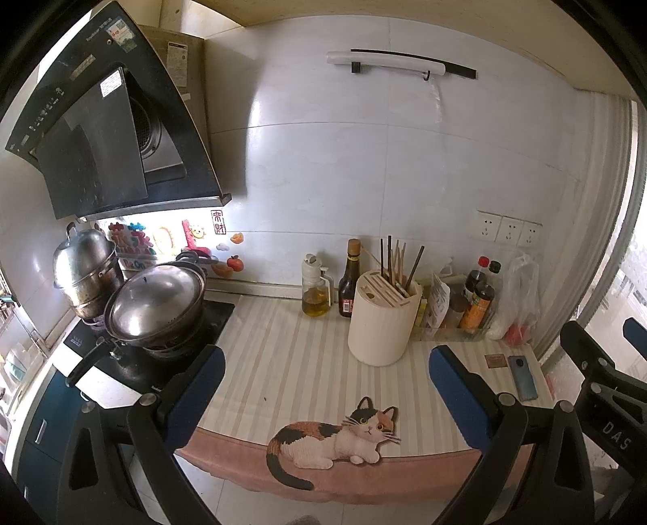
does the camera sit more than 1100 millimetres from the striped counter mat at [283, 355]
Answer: No
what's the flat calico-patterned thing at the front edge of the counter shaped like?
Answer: a cat
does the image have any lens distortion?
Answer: yes, a wide fisheye look
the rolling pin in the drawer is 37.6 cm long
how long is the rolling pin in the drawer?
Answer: 37.6 cm
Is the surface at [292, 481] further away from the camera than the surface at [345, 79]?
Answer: No
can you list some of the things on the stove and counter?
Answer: pots, bottles, chopsticks, holder, phone
